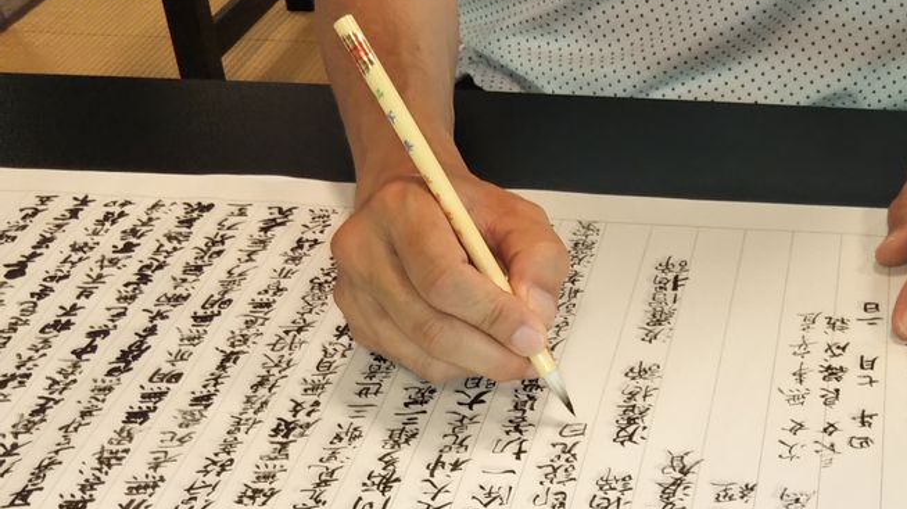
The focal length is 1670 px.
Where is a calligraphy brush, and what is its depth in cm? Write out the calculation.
Pixel: (437, 179)
Opposite edges: (340, 18), (573, 412)
Span in the image = sqrt((573 - 340)^2 + (412 - 18)^2) = 458 px
Physical span: about 17.5 cm
Depth = focal length * physical span / span in the image = 1670 * 17.5 / 458 = 63.8 cm
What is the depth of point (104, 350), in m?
0.705
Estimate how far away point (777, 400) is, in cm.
63.8
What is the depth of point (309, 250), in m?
0.751
